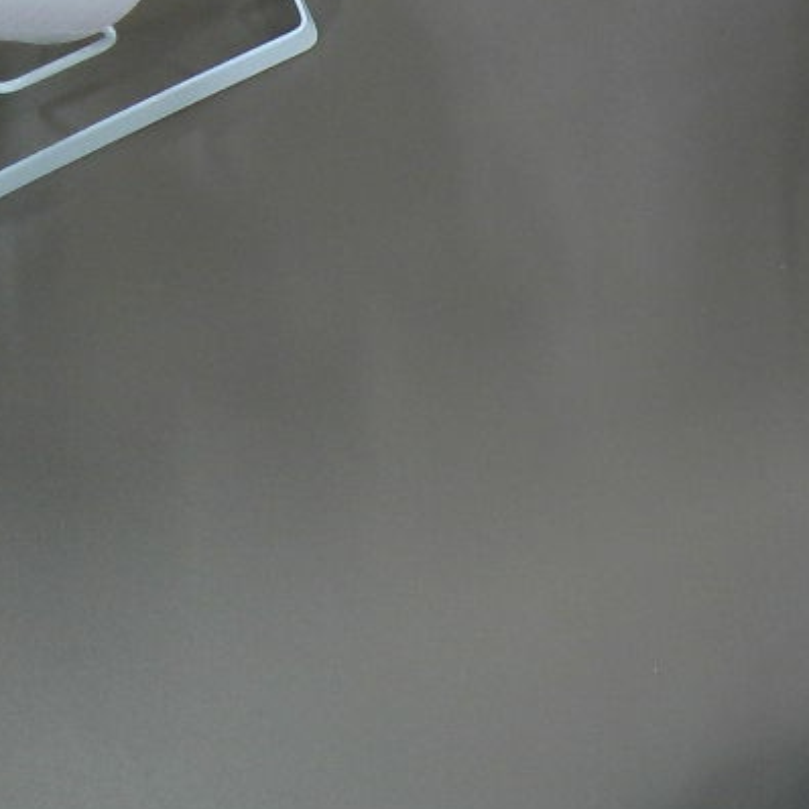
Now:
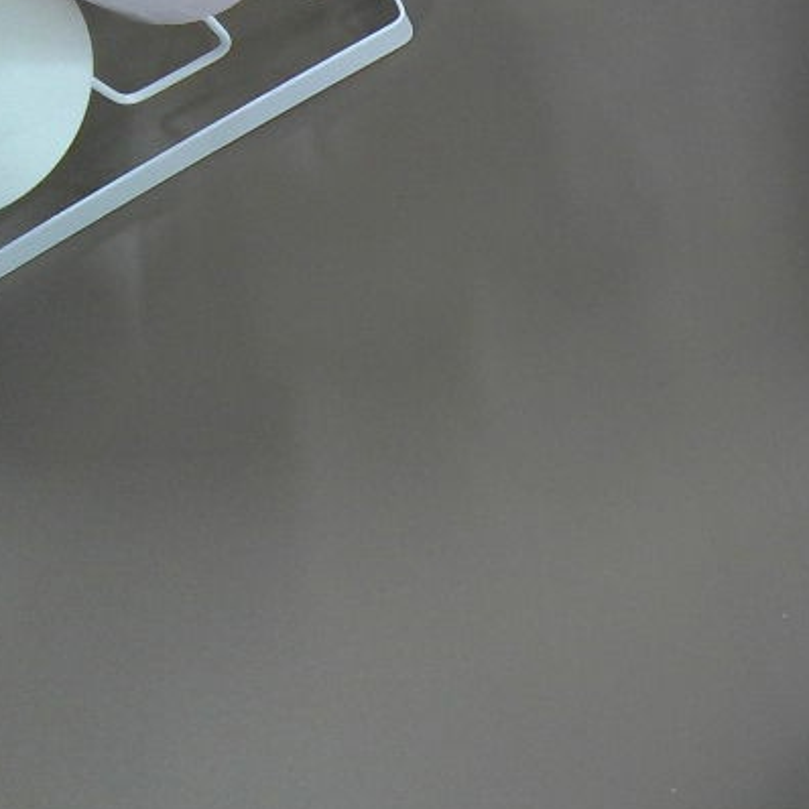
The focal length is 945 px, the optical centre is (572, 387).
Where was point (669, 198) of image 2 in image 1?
[575, 242]
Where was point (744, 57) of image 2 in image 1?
[665, 99]
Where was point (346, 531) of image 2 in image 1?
[219, 560]
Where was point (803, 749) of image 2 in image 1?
[660, 799]
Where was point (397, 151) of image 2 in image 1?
[294, 166]
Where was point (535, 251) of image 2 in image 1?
[433, 285]
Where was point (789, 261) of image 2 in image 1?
[691, 317]
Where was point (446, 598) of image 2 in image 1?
[318, 634]
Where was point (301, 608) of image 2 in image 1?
[170, 635]
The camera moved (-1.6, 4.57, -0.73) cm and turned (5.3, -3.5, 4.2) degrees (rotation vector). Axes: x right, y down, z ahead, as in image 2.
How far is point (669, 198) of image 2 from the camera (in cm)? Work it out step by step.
In image 1: (575, 242)
Lens distortion: small
Corrected for the turn = (575, 242) rotated by (-5.3, 3.5, -4.2) degrees = (625, 328)
Shift in y = 328 - 198 = 130 px
Pixels from centre = 328 - 387 = -59 px
Depth = (focal length · move down - pixels from centre · move ahead) / shift = (945 · 4.57 - (-59) · (-0.73)) / 130 = (4318.65 - 43.07) / 130 = 4275.58 / 130 = 32.9 cm
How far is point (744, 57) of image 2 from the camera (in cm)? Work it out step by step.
In image 1: (665, 99)
Lens distortion: small
Corrected for the turn = (665, 99) rotated by (-5.3, 3.5, -4.2) degrees = (703, 182)
Shift in y = 182 - 57 = 125 px
Pixels from centre = 182 - 387 = -205 px
Depth = (focal length · move down - pixels from centre · move ahead) / shift = (945 · 4.57 - (-205) · (-0.73)) / 125 = (4318.65 - 149.65) / 125 = 4169 / 125 = 33.4 cm
